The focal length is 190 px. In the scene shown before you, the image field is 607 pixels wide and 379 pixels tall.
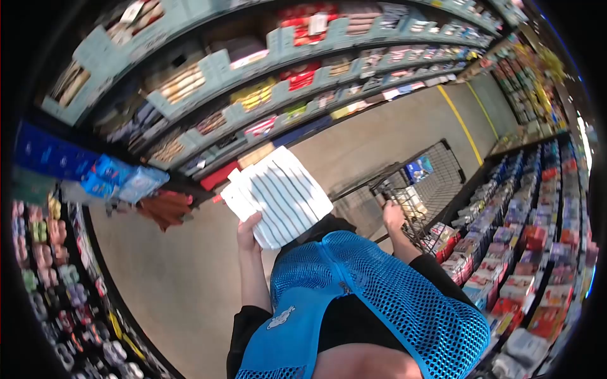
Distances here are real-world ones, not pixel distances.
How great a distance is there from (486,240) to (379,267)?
1.291 m

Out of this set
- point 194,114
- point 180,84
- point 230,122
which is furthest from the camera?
point 230,122

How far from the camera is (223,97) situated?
0.561 m

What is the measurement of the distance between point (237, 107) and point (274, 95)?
0.545ft

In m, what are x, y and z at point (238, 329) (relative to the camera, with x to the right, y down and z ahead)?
(-0.145, 0.280, 0.318)

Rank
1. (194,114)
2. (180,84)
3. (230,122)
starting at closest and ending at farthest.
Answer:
(180,84) → (194,114) → (230,122)

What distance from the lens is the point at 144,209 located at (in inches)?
30.29

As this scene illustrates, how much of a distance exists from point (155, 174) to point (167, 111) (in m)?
0.269

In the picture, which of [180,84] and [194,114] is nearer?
[180,84]

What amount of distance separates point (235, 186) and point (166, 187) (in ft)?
2.608

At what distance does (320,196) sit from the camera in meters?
0.408

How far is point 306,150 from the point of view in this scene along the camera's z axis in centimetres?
148.5

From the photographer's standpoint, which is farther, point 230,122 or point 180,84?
point 230,122

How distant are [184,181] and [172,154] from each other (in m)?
0.405

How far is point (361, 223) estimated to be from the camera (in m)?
1.569

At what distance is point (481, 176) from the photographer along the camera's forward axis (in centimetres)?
177.7

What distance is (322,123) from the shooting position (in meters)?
1.409

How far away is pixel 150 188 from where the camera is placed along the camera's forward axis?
549 millimetres

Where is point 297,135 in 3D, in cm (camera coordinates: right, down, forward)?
(-7.3, -44.8, 136.7)

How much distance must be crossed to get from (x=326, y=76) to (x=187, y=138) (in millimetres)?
655

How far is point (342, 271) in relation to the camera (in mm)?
349

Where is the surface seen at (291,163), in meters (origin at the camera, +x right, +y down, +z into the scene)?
(-0.033, -0.071, 0.410)
